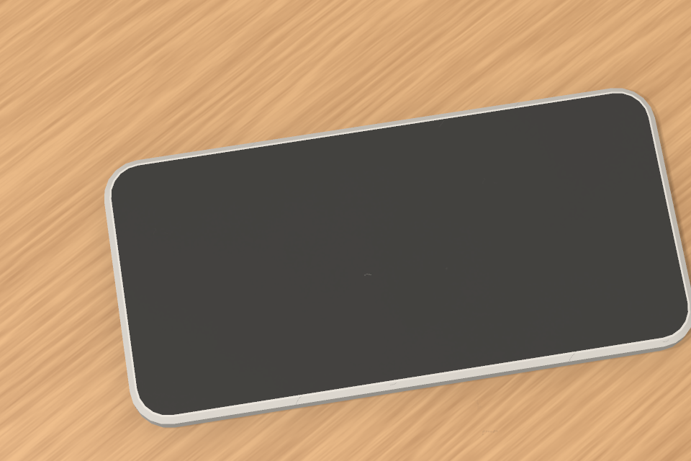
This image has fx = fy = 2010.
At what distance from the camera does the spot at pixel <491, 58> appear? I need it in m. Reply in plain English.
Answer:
About 0.54 m.
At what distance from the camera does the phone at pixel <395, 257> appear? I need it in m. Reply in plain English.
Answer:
Somewhere near 0.51 m.
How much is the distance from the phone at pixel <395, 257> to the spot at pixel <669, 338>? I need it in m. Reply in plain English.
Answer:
I'd say 0.07 m.
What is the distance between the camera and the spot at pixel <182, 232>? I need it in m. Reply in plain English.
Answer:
0.51 m from the camera.
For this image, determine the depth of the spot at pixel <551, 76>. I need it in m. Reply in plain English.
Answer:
0.54 m.
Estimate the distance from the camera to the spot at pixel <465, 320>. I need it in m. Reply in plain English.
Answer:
It's 0.51 m away.
